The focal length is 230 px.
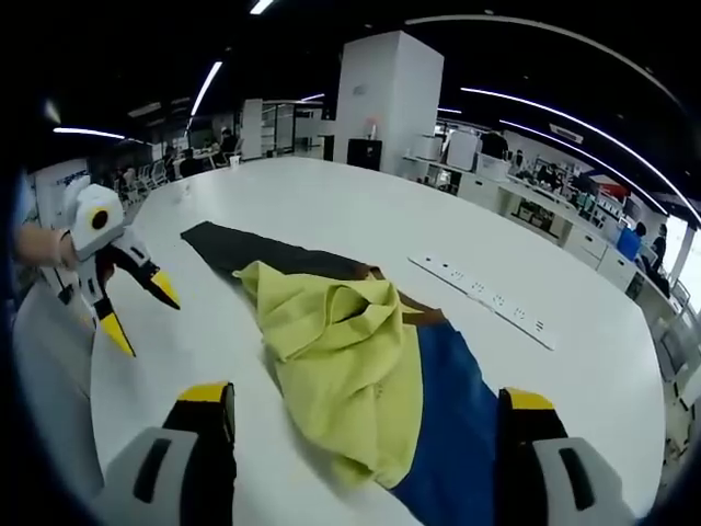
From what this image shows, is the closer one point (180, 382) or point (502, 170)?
point (180, 382)

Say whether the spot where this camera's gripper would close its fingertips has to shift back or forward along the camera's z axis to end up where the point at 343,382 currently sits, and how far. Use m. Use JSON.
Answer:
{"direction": "forward", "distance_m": 0.049}

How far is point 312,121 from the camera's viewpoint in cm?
490.8

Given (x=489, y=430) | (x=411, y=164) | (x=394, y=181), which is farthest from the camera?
(x=411, y=164)

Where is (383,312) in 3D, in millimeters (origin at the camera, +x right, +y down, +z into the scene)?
(23, 35, 245)

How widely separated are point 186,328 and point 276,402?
15.8 centimetres

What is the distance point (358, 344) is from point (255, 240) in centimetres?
30.7

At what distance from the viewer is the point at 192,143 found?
12.063 feet

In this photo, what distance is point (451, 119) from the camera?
4.581 metres

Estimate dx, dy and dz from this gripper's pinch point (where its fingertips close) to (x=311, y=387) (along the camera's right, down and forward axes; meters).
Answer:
(-0.052, 0.030, 0.040)

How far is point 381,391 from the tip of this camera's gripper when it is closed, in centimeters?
8.4

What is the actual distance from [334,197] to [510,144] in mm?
6023

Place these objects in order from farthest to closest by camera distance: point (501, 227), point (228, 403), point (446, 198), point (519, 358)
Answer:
point (446, 198), point (501, 227), point (519, 358), point (228, 403)

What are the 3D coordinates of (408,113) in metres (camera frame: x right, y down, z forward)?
(0.539, -1.980, 2.182)

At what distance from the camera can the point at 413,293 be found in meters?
0.328

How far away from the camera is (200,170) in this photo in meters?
3.264

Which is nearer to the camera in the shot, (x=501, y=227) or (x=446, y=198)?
(x=501, y=227)

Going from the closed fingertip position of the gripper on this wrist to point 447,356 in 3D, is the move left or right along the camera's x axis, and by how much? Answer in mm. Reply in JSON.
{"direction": "right", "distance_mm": 80}

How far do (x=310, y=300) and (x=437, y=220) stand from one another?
46.5cm

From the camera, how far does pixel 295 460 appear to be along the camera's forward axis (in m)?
0.138

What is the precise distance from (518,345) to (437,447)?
18.9 cm

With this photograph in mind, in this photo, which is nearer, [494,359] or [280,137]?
[494,359]

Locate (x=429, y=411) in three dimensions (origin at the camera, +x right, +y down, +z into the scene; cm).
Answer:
(6.2, 12.0, 18.1)

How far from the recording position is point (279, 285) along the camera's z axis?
262mm

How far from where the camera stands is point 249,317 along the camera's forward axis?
0.257 metres

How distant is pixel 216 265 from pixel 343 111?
3.055 metres

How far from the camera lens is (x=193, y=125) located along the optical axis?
3.532m
